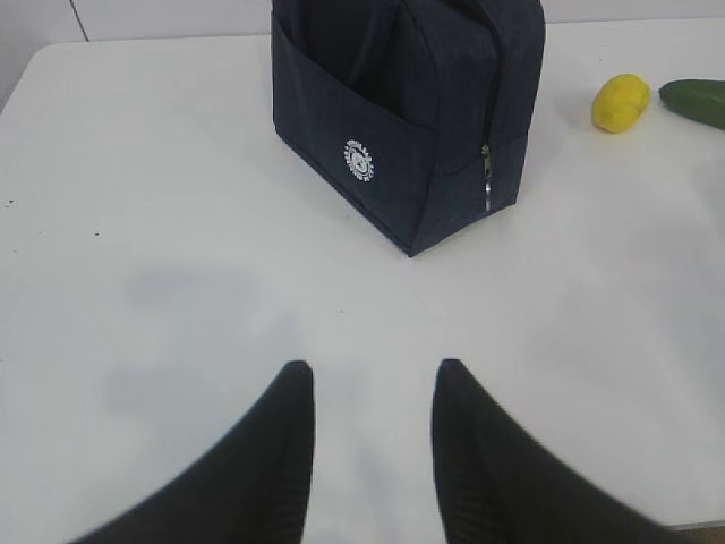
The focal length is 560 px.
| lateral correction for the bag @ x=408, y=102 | right |
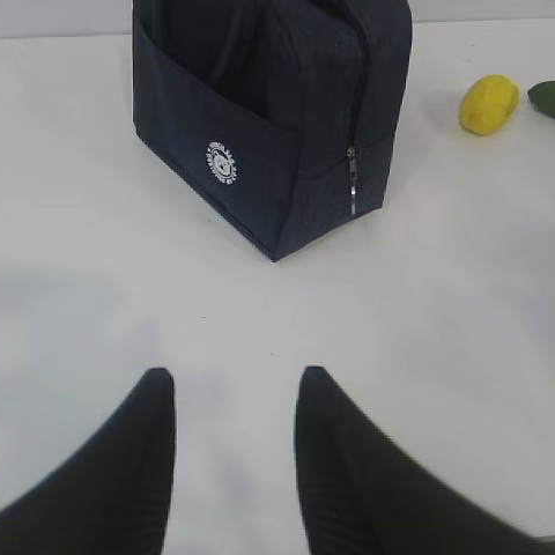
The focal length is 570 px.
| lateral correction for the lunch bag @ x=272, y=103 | right |
